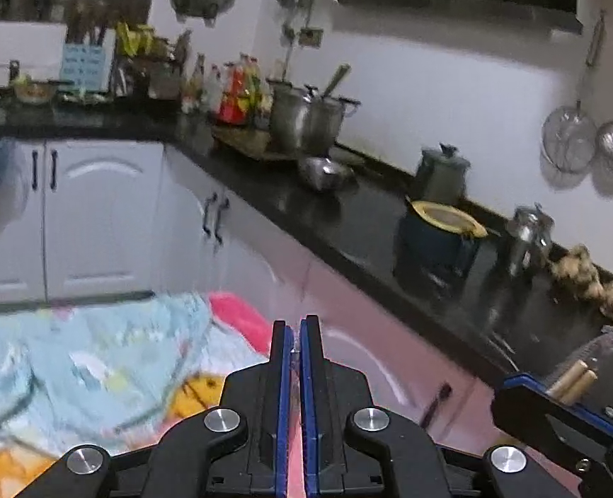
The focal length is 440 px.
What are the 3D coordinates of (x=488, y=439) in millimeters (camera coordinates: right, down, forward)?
(260, 272, 542)

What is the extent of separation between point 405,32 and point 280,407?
1.437m

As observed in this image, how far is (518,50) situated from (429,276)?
2.378 feet

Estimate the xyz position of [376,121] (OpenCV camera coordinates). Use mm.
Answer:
(237, -428, 1412)

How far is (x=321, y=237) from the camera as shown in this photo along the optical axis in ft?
2.538

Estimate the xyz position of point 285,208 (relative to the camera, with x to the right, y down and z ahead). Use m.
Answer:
(-0.042, -0.082, 0.874)

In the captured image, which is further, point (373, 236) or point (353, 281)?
point (373, 236)

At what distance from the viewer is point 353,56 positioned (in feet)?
4.805

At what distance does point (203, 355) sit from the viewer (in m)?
0.661

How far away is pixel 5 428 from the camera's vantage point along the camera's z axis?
39.9 centimetres

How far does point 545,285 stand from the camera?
79.9 centimetres

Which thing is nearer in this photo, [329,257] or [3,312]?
[329,257]

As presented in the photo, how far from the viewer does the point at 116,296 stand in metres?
1.534

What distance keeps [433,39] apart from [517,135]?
41.9cm

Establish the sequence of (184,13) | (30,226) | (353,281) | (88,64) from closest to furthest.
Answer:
(353,281) < (30,226) < (88,64) < (184,13)

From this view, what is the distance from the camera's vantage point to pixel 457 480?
2.72 inches

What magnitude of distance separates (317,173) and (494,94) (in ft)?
1.794

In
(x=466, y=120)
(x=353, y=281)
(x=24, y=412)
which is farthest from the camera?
(x=466, y=120)

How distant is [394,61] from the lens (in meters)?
1.322

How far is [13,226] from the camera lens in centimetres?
118.5

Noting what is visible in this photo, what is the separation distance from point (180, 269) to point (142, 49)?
0.973 m

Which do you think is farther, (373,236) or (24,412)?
(373,236)

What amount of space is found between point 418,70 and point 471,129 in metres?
0.274
